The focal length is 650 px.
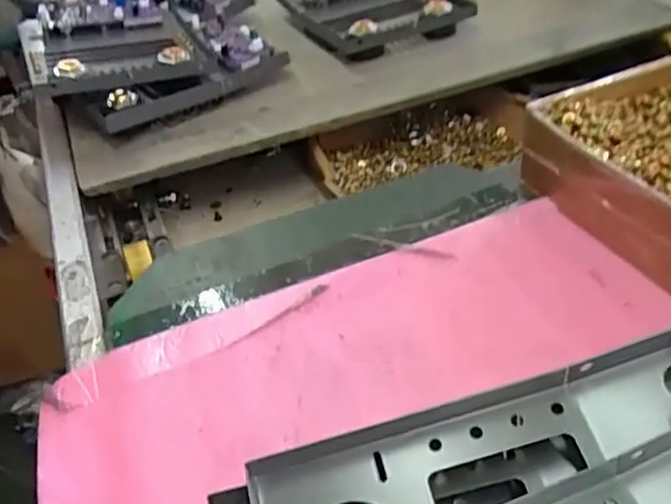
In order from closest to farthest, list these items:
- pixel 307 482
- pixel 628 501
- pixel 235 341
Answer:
pixel 628 501 < pixel 307 482 < pixel 235 341

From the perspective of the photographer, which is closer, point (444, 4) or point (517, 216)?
point (517, 216)

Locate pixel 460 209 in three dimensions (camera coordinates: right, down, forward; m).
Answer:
(0.082, -0.028, 0.422)

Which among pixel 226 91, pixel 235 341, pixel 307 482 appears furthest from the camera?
pixel 226 91

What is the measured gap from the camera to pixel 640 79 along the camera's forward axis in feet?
1.393

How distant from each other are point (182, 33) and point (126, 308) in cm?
39.2

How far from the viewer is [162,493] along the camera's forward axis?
28.6 centimetres

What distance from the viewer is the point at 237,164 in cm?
63.2

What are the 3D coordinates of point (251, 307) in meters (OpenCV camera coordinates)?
(-0.047, 0.031, 0.366)

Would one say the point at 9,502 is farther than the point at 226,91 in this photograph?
Yes

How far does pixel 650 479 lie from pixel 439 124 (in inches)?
18.95

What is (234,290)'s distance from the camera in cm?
38.8

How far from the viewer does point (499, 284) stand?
0.355 m

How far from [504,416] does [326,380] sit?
12.7 centimetres

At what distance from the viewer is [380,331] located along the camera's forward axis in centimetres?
34.6

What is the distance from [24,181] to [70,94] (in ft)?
0.529

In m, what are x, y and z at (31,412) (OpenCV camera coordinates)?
(-0.558, 0.295, 1.208)

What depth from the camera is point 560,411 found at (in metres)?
0.215

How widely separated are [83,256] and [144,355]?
0.118 m

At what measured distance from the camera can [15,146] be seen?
0.694 meters

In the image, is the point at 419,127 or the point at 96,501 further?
the point at 419,127

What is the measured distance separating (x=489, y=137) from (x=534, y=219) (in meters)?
0.245

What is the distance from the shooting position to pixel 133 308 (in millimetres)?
384
